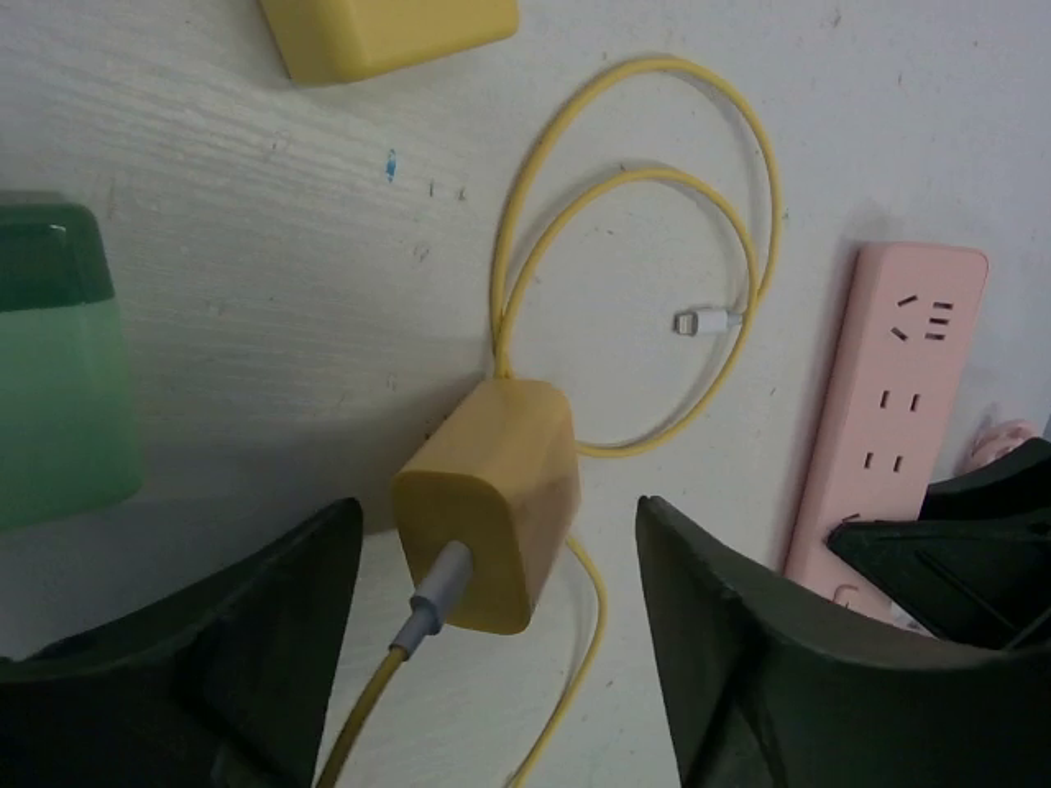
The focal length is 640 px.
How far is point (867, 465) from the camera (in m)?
0.279
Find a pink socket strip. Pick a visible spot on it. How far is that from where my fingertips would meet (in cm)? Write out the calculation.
Where the fingertips would meet: at (500, 505), depth ≈ 14.8 cm
Pink socket strip: at (913, 302), depth ≈ 25.7 cm
Ahead = object depth - fingertip depth = 25.7 - 14.8 = 10.9 cm
Right of the fingertips ≈ 16.1 cm
Down from the fingertips ≈ -6.4 cm
Straight-line distance = √(ahead² + right² + down²) = √(10.9² + 16.1² + (-6.4)²) = 20.5 cm
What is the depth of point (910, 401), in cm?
27.0
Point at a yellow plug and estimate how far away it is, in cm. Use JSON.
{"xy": [490, 485], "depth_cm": 11.6}
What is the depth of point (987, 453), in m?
0.471
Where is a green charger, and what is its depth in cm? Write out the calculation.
Position in the image: (71, 458)
Edges: (71, 206), (71, 513)
Size in pixels = 513 - 206 = 307 px
Real size ≈ 4.3 cm
Depth = focal length × real size / size in pixels = 640 × 4.3 / 307 = 9.0 cm
